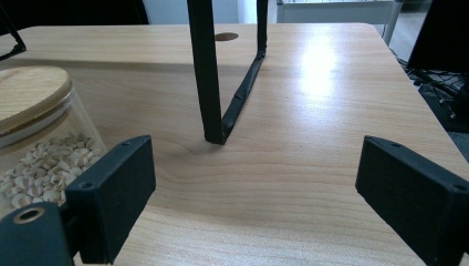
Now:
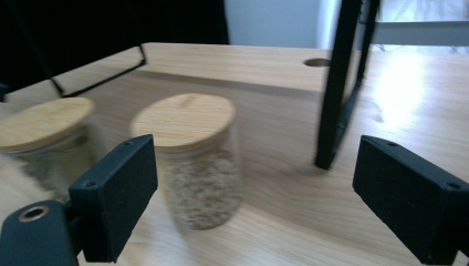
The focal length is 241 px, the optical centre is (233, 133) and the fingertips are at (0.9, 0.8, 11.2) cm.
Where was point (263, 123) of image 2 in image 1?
[158, 103]
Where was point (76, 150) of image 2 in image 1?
out of view
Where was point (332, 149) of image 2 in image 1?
[227, 121]
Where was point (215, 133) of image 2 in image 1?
[25, 111]
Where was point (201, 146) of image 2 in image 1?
[13, 130]
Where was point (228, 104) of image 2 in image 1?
[64, 76]
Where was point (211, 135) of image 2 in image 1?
[17, 115]
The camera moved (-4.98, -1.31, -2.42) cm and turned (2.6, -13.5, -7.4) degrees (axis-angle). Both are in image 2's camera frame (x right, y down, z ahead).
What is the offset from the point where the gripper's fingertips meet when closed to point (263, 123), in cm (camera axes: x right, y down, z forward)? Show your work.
In image 1: (158, 103)
Lens distortion: small
With the camera's turn undone = (158, 103) rotated by (-2.6, 13.5, 7.4) degrees = (221, 110)
Shift in x = 221 - 263 = -42 px
Pixels from centre = 221 - 233 = -12 px
Depth = (focal length · move right - pixels from centre · move ahead) / shift = (241 · (-4.98) - (-12) · (-2.42)) / (-42) = (-1200.18 - 29.04) / (-42) = -1229.22 / (-42) = 29.3 cm
Right of the camera = (x - centre x) · depth / focal length = (263 - 233) · 29.3 / 241 = 3.6 cm
Down from the camera = (y - centre y) · depth / focal length = (123 - 133) · 29.3 / 241 = -1.2 cm
From the fingertips = (right, down, depth) - fingertips = (3.6, -1.2, 29.3) - (0.9, 0.8, 11.2) = (2.7, -2.0, 18.1) cm
Between the fingers? no
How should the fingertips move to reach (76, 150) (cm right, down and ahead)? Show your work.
In image 1: out of view, so can't triangulate
Depth by eye ≈ 17.0 cm
Right of the camera = (x - centre x) · depth / focal length = (76 - 233) · 17.0 / 241 = -11.1 cm
Down from the camera = (y - centre y) · depth / focal length = (150 - 133) · 17.0 / 241 = 1.2 cm
From the fingertips = (right, down, depth) - fingertips = (-11.1, 1.2, 17.0) - (0.9, 0.8, 11.2) = (-12.0, 0.4, 5.8) cm
Between the fingers? no
